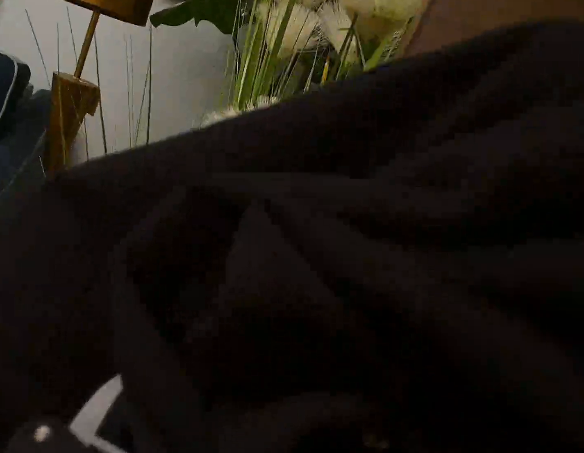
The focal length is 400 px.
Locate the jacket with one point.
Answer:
[339,242]

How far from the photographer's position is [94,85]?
33.88 inches

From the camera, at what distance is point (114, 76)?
1330 millimetres

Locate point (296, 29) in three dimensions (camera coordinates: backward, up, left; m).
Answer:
(-0.671, 0.330, -0.015)

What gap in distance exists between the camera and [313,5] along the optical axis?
686 millimetres

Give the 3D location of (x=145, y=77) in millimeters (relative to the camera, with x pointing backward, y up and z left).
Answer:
(-1354, 540, 505)

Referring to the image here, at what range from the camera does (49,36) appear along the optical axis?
1201 mm

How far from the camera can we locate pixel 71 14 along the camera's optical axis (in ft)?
3.920

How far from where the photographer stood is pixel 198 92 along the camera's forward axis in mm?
1406

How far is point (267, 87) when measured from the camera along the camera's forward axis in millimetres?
679

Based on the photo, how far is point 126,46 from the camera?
1.302 m

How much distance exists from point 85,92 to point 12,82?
1.104 feet

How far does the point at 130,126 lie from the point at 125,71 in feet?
0.641
